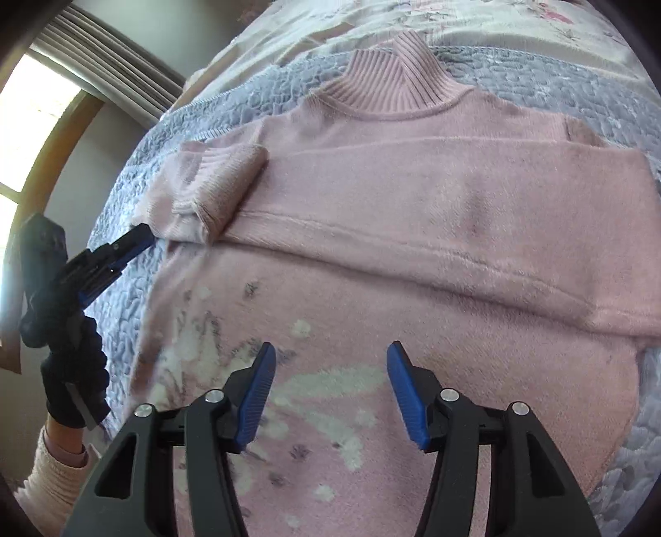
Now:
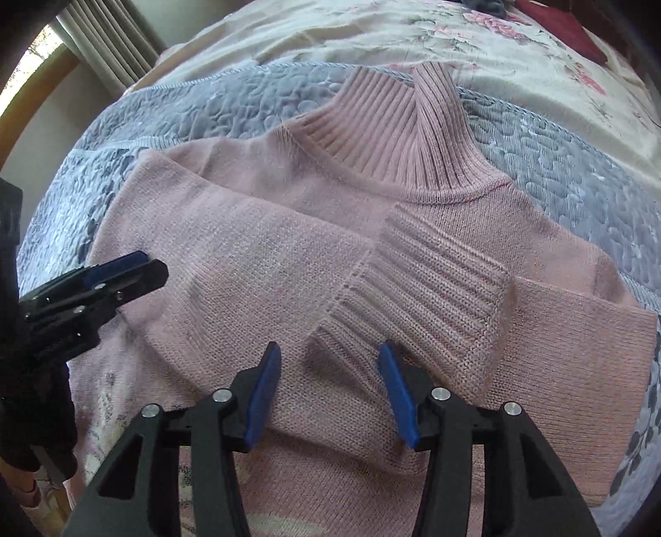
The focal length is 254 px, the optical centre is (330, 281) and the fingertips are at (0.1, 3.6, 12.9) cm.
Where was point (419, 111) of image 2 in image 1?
[402, 66]
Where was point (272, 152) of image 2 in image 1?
[307, 113]
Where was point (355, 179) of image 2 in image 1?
[368, 115]
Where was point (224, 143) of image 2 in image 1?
[270, 119]
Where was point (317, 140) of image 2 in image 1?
[336, 98]
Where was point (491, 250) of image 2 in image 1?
[473, 130]
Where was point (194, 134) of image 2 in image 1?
[244, 121]
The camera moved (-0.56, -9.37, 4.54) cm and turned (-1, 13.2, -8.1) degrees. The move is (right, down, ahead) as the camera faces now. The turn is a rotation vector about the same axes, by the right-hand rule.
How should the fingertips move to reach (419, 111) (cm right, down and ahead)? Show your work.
In image 1: (402, 66)
Lens distortion: too large to triangulate
Depth by eye ≈ 16.4 cm
Right of the camera ≈ 7.2 cm
Down from the camera ≈ -13.9 cm
Offset = (right, down, depth) − fingertips = (7.2, -13.9, 16.4) − (0.1, 3.6, 12.9) = (7.1, -17.5, 3.5) cm
If I closed now, would that point be between the fingertips? no
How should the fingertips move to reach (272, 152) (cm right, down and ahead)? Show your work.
In image 1: (307, 113)
Lens distortion: too large to triangulate
Depth by eye ≈ 17.7 cm
Right of the camera ≈ -4.6 cm
Down from the camera ≈ -10.1 cm
Offset = (right, down, depth) − fingertips = (-4.6, -10.1, 17.7) − (0.1, 3.6, 12.9) = (-4.7, -13.7, 4.8) cm
If I closed now, would that point be between the fingertips? no
